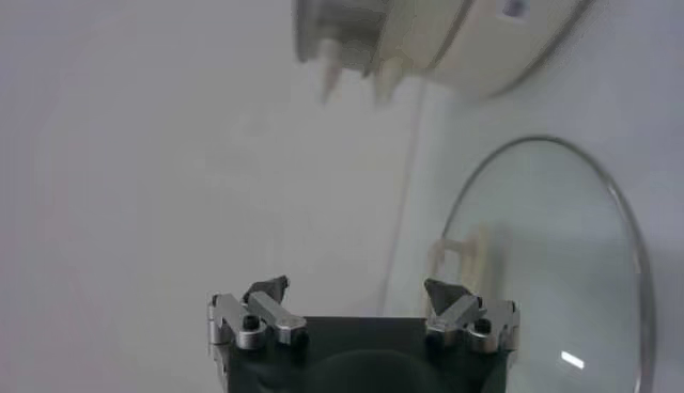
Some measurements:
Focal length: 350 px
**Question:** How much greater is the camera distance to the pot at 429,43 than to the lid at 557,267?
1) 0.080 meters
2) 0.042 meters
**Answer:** 2) 0.042 meters

